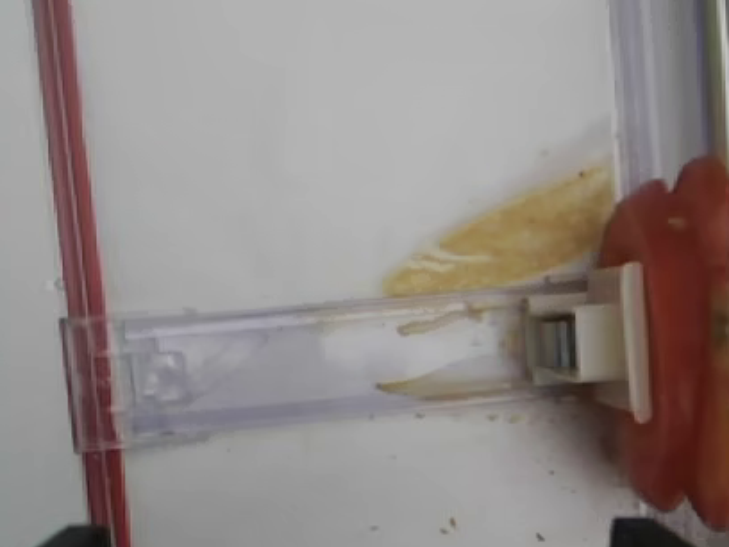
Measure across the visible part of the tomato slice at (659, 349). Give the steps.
Actual size ≈ 8.2 cm
Opposite edges: (642, 186), (676, 504)
Apparent size = √((676 - 642)² + (504 - 186)²) = 320 px
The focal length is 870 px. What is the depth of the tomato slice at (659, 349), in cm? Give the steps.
Depth = focal length · actual size / apparent size = 870 · 8.2 / 320 = 22.3 cm
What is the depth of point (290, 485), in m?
0.26
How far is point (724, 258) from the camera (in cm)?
20.4
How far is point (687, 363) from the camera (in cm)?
21.3
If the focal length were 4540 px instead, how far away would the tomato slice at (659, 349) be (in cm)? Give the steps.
Depth = focal length · actual size / apparent size = 4540 · 8.2 / 320 = 116.3 cm
